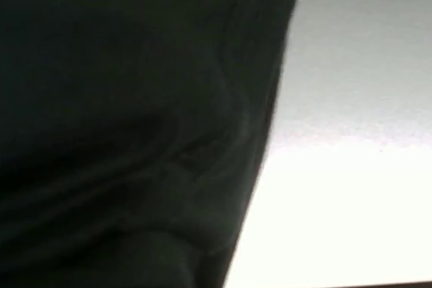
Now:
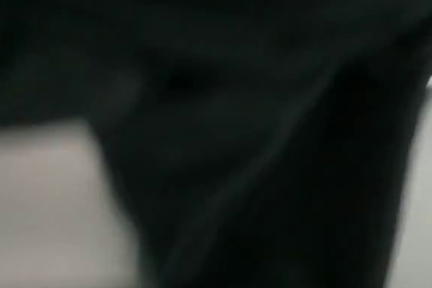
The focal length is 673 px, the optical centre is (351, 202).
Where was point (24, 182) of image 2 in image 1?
out of view
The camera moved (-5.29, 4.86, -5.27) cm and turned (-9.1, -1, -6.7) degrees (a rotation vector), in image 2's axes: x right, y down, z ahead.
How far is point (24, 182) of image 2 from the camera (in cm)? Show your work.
Same point in image 1: out of view, so can't triangulate
Depth ≈ 15.6 cm
